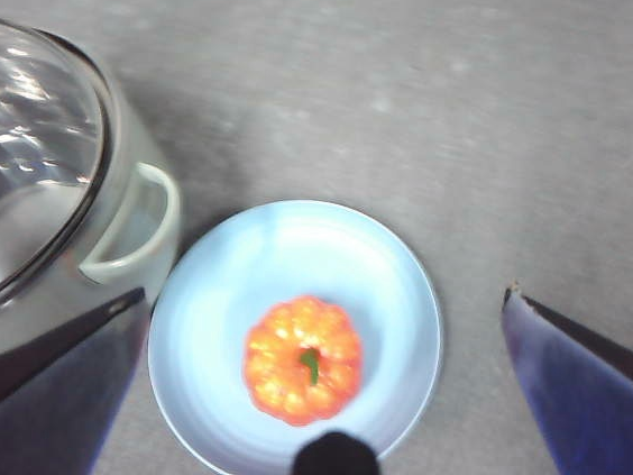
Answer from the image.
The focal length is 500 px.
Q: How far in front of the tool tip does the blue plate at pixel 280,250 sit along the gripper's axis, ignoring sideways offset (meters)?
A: About 0.246 m
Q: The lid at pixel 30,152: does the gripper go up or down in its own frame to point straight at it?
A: Down
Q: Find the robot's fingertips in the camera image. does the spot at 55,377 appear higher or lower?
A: Lower
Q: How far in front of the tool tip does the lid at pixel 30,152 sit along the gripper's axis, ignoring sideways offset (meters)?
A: About 0.276 m
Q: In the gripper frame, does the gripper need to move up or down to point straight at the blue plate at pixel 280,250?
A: Down
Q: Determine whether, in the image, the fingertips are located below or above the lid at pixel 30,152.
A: Below
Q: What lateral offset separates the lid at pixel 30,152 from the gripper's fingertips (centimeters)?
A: 23.4 cm left
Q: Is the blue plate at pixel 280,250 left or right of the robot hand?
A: Left
